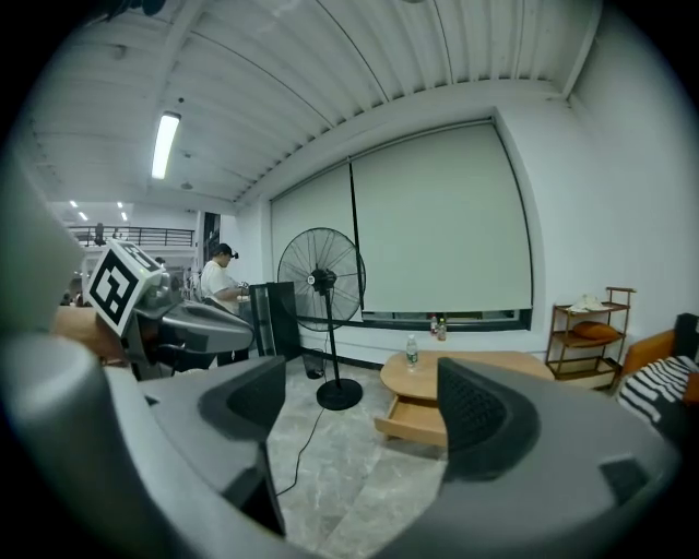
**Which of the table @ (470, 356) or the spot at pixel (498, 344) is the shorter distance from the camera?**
the table @ (470, 356)

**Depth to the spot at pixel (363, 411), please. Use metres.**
roughly 1.104 m

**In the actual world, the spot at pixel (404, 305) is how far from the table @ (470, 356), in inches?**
roughly 33.3 in

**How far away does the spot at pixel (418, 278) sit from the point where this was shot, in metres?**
roughly 1.613 m

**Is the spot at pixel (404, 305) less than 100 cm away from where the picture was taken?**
no

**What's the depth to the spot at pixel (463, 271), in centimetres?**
roughly 139.4 cm

